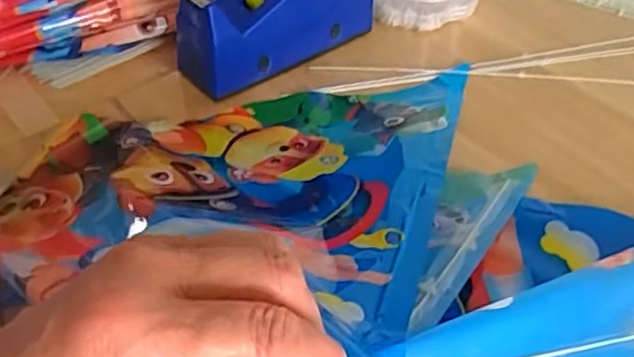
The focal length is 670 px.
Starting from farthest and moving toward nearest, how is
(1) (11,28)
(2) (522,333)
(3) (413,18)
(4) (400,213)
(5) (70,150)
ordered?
(3) (413,18)
(1) (11,28)
(5) (70,150)
(4) (400,213)
(2) (522,333)

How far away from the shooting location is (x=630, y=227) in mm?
523

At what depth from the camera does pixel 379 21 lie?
0.72 metres

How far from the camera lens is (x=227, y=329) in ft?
0.58

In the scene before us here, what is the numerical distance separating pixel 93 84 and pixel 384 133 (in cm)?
29.4

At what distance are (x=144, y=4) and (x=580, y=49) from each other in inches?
18.15

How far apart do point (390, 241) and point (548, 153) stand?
239mm

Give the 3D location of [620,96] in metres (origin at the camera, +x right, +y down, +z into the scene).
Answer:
(0.297, -0.081, 0.660)

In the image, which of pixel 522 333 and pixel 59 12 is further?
pixel 59 12

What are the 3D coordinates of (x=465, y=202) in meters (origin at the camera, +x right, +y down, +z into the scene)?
(0.116, 0.018, 0.527)

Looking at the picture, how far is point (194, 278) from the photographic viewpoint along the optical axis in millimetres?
193

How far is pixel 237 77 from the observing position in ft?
2.02

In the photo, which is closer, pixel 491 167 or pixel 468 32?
pixel 491 167

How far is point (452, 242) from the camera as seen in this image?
0.47 m

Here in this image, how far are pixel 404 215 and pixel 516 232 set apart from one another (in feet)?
0.38

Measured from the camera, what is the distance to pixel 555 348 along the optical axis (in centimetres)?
35.9

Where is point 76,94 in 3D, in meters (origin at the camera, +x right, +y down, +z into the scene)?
(-0.238, -0.083, 0.655)

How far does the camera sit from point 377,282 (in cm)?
39.1

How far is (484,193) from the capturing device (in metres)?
0.54

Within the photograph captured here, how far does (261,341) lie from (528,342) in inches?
8.60

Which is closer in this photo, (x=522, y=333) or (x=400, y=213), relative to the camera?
(x=522, y=333)

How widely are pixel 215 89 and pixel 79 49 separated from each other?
16.1 cm

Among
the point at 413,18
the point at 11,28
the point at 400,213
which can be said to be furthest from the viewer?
the point at 413,18
